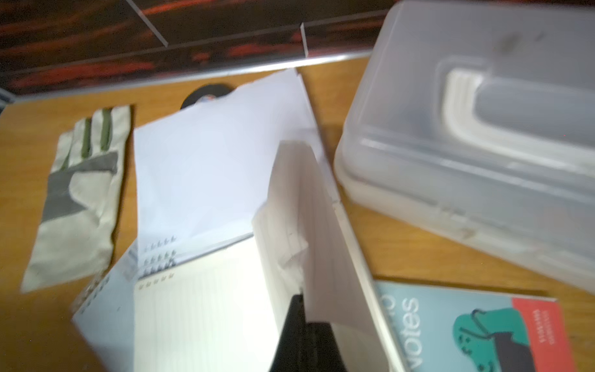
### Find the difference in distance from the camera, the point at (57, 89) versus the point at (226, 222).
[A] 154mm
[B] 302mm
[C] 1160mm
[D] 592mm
[A] 154mm

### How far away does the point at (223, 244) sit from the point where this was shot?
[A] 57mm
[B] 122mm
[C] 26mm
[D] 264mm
[D] 264mm

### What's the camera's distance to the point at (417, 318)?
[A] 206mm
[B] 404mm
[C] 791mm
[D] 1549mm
[A] 206mm

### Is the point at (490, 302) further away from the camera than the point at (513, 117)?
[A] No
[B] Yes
[B] Yes

